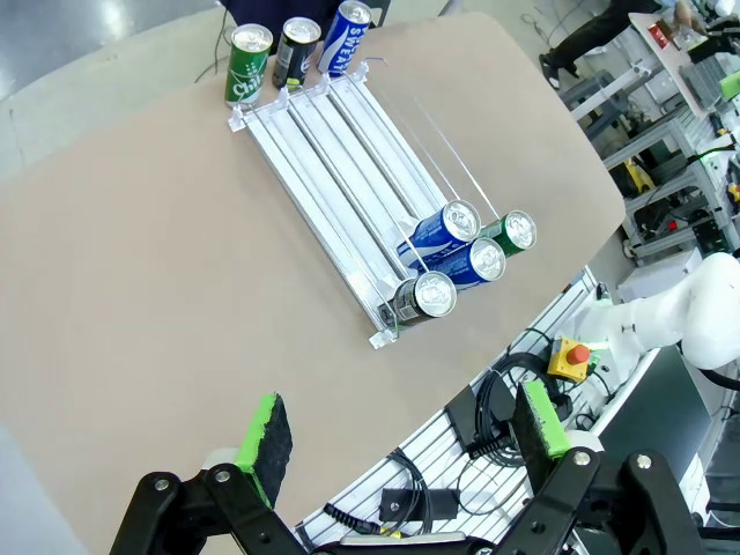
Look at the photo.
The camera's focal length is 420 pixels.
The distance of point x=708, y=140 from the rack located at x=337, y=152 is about 236.6 centimeters.
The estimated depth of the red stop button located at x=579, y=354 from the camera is 74.8 centimeters.
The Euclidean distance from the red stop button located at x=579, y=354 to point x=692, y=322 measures 23.8 centimeters.
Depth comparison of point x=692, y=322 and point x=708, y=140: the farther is point x=708, y=140.
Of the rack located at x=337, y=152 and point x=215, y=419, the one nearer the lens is point x=215, y=419.
